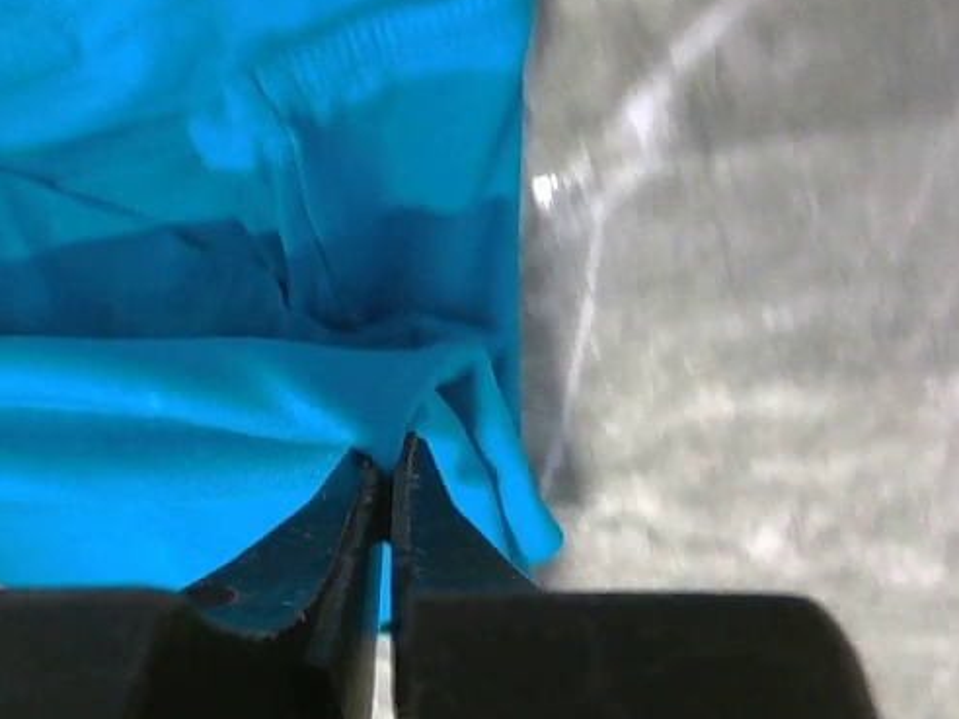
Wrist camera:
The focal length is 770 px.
Input: If we only count the gripper's forward direction, how far is the blue cloth @ x=162, y=180 from the fingertips in m? Answer in JSON.
Output: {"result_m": 0.091}
Input: so is the blue cloth @ x=162, y=180 left of the tool tip or what
Answer in JSON.
Output: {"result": true}
